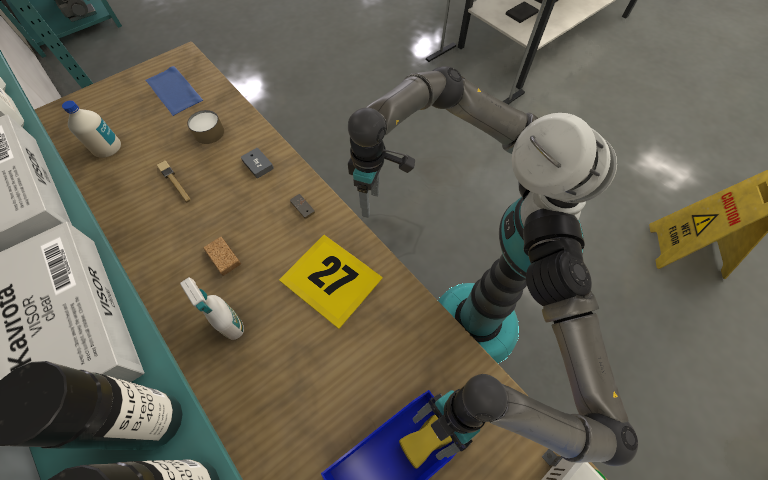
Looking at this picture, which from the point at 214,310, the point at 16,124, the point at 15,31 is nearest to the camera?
the point at 16,124

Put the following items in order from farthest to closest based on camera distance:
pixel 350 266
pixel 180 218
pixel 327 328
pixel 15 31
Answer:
1. pixel 15 31
2. pixel 180 218
3. pixel 350 266
4. pixel 327 328

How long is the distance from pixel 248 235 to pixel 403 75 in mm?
2159

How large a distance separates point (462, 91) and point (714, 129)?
2.796 meters

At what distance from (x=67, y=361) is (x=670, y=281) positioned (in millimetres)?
2551

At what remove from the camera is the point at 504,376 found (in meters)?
1.032

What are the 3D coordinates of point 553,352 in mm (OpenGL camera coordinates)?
(843, -560, -1930)

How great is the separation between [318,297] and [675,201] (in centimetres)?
236.5

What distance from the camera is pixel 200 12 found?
3.299 meters

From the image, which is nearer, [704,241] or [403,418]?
[403,418]

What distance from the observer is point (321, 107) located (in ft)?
9.036

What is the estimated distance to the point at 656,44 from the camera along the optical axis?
122.33 inches

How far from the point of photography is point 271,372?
103.5 cm

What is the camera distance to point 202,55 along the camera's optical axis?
1666 millimetres

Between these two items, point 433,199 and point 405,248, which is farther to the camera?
point 433,199

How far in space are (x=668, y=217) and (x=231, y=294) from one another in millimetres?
2302

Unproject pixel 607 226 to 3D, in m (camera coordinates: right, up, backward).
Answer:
(1.316, 0.079, -2.284)

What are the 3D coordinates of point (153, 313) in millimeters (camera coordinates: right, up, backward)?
(-661, -211, -1113)

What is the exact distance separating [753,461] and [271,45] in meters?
3.823

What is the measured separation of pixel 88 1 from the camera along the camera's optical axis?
3201 millimetres

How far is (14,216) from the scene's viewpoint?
0.551m

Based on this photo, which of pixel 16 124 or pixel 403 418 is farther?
pixel 403 418

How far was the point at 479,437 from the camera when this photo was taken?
962 mm
